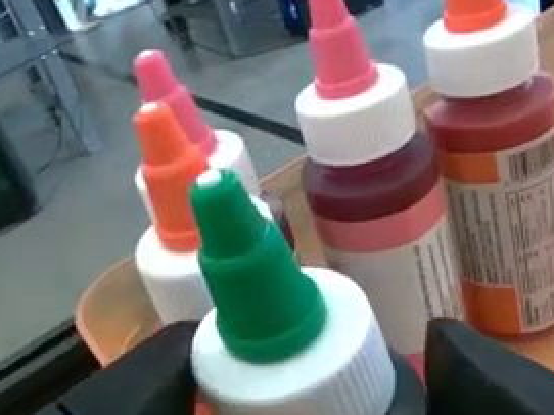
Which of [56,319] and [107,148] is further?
[107,148]

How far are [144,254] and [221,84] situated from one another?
119.21 inches

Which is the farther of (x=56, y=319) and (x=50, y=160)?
(x=50, y=160)

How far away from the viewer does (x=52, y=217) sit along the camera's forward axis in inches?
95.34

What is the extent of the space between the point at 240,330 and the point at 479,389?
3.1cm

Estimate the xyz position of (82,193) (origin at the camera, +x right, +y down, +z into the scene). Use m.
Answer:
(-0.745, -0.053, 2.517)

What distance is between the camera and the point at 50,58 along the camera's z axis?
268.3cm

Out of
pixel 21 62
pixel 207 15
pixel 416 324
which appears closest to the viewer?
pixel 416 324

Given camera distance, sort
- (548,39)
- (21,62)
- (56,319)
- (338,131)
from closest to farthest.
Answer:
1. (338,131)
2. (548,39)
3. (56,319)
4. (21,62)

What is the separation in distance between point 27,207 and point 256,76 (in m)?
1.168

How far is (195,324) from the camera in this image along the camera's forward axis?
0.105 metres

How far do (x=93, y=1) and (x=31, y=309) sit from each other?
2794mm

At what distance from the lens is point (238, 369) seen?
0.086 meters

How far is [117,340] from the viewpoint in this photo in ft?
0.540

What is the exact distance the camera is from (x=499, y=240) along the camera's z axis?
182 mm

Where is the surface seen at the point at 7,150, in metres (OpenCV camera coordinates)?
(-0.984, -0.207, 2.385)

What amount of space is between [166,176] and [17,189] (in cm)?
250.0

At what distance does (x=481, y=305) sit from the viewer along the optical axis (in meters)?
0.197

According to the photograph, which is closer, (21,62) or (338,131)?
(338,131)

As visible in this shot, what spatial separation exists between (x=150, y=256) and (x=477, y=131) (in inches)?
3.68

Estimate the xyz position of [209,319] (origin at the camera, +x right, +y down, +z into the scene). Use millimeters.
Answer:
(-10, 16, 95)

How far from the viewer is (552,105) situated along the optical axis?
16.9cm

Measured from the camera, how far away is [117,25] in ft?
15.235
